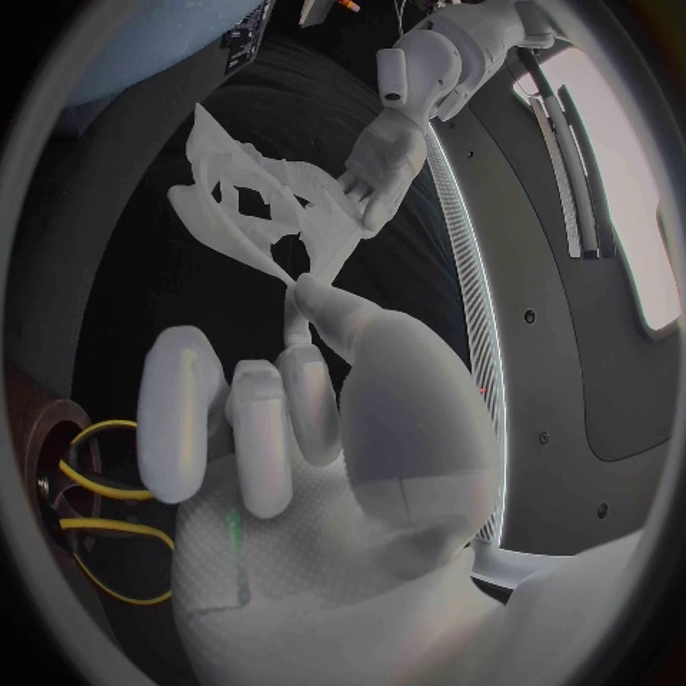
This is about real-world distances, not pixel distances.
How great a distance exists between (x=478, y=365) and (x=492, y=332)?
21.9cm

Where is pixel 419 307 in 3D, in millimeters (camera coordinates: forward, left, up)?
(951, -431, 146)

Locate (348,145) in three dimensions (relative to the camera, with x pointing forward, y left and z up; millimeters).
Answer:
(828, -56, 855)

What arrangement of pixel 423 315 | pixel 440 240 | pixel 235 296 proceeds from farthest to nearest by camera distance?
pixel 440 240, pixel 423 315, pixel 235 296

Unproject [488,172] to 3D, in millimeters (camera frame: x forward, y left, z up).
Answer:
(1041, -1228, 1115)

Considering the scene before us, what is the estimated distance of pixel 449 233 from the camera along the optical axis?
139.9 centimetres

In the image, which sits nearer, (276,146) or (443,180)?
(276,146)

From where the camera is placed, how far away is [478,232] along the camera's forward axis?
1.176 meters

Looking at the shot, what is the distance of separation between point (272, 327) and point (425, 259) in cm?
98.4

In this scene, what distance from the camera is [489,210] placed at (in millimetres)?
1078

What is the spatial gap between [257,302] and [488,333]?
56.76 inches

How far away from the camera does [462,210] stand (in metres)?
1.279

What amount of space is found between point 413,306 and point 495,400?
858 millimetres

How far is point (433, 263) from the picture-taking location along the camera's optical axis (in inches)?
44.46

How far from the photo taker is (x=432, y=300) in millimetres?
1041

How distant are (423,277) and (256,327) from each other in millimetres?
931

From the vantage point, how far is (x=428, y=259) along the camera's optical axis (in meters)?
1.089

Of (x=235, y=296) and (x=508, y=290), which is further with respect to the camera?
(x=508, y=290)

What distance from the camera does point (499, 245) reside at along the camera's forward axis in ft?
3.393

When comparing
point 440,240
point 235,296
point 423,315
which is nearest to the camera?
point 235,296

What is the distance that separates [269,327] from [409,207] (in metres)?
1.083

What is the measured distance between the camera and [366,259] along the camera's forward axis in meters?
0.775
